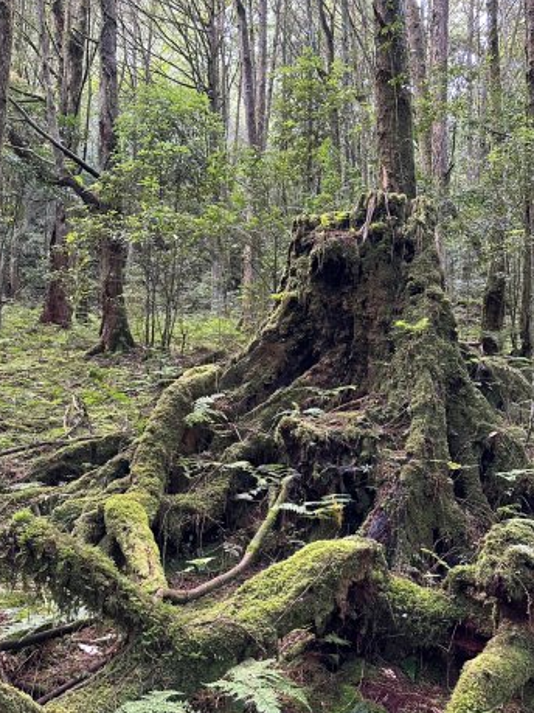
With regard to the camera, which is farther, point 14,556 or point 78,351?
point 78,351

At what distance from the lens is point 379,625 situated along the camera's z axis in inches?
134

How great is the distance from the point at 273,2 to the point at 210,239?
56.9ft

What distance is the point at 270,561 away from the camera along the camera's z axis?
419 cm

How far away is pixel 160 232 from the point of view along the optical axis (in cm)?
1115

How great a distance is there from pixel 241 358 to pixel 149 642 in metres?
3.65

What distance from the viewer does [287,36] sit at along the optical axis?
23.8 m

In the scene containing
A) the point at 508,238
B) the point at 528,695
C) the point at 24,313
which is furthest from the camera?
the point at 24,313

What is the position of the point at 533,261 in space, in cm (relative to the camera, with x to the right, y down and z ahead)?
(386, -137, 999)

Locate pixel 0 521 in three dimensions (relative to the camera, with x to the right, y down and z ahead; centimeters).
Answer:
(-195, 120, 490)

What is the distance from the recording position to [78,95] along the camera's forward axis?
58.2 ft

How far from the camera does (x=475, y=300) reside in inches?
705

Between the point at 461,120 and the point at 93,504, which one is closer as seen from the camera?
the point at 93,504

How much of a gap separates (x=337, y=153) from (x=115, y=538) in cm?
1204

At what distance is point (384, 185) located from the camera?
7.14 meters

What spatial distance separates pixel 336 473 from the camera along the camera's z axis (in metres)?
4.56

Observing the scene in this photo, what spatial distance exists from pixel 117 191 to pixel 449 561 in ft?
32.8

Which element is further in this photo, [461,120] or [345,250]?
[461,120]

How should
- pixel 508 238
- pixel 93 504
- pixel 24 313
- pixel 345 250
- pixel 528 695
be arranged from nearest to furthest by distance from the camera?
1. pixel 528 695
2. pixel 93 504
3. pixel 345 250
4. pixel 508 238
5. pixel 24 313

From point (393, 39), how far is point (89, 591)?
7778mm

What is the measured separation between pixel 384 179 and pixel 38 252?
16.4m

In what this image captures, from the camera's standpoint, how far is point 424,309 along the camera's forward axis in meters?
5.40

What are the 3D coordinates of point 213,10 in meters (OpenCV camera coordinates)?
(-1.72, -11.07, 22.54)
